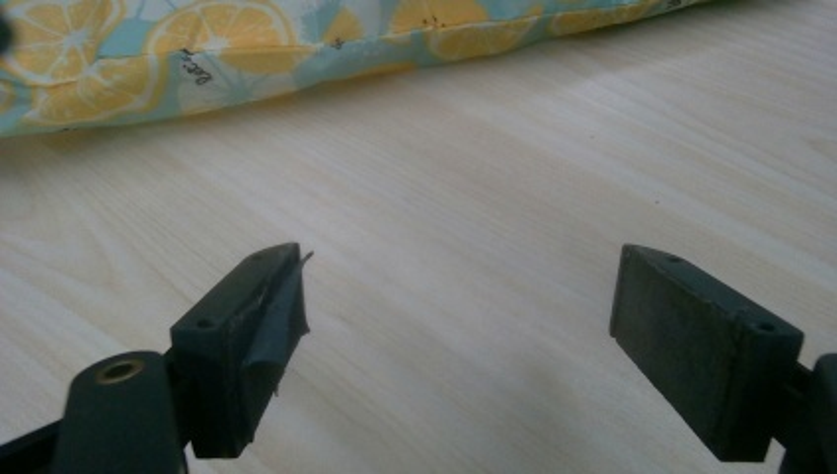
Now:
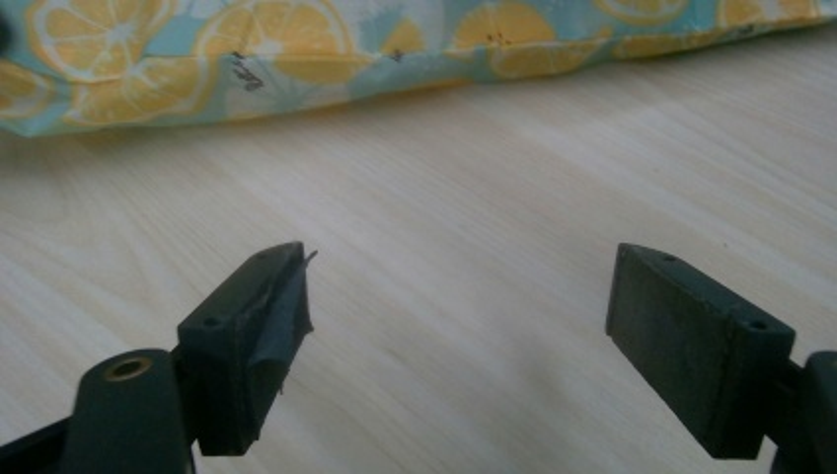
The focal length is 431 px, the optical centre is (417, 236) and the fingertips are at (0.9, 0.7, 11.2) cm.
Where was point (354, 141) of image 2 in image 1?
[304, 128]
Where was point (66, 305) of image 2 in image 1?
[35, 293]
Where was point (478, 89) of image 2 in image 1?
[422, 73]
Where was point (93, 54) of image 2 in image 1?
[51, 59]
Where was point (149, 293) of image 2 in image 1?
[113, 278]
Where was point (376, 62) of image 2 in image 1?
[318, 51]
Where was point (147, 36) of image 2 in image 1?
[99, 39]
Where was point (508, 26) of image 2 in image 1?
[442, 10]
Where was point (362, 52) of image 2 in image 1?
[304, 43]
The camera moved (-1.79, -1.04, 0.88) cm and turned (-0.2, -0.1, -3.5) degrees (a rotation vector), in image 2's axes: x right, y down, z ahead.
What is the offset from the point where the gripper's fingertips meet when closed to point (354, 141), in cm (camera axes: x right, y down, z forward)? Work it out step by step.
In image 1: (304, 128)
Lens distortion: small
Without the rotation = (304, 128) rotated by (0.2, 0.1, 3.5) degrees = (312, 120)
Disparity in x = 312 − 354 = -42 px
Pixels from centre = 312 − 417 = -105 px
Depth = (focal length × move right − pixels from centre × move ahead) / disparity = (431 × (-1.79) − (-105) × 0.88) / (-42) = (-771.49 − (-92.4)) / (-42) = -679.09 / (-42) = 16.2 cm
Right of the camera = (x − centre x) × depth / focal length = (354 − 417) × 16.2 / 431 = -2.4 cm
Down from the camera = (y − centre y) × depth / focal length = (141 − 236) × 16.2 / 431 = -3.6 cm
From the fingertips = (right, down, depth) − fingertips = (-2.4, -3.6, 16.2) − (0.9, 0.7, 11.2) = (-3.3, -4.3, 5.0) cm
Between the fingers? no
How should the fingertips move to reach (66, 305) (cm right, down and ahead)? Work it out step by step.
In image 1: (35, 293)
Lens distortion: small
Without the rotation = (35, 293) rotated by (0.2, 0.1, 3.5) degrees = (34, 268)
Disparity in y = 268 − 305 = -37 px
Pixels from centre = 268 − 236 = 32 px
Depth = (focal length × move down − pixels from centre × move ahead) / disparity = (431 × (-1.04) − 32 × 0.88) / (-37) = (-448.24 − 28.16) / (-37) = -476.4 / (-37) = 12.9 cm
Right of the camera ≈ -10.7 cm
Down from the camera ≈ 2.1 cm
From the fingertips = (right, down, depth) − fingertips = (-10.7, 2.1, 12.9) − (0.9, 0.7, 11.2) = (-11.6, 1.4, 1.7) cm
Between the fingers? no
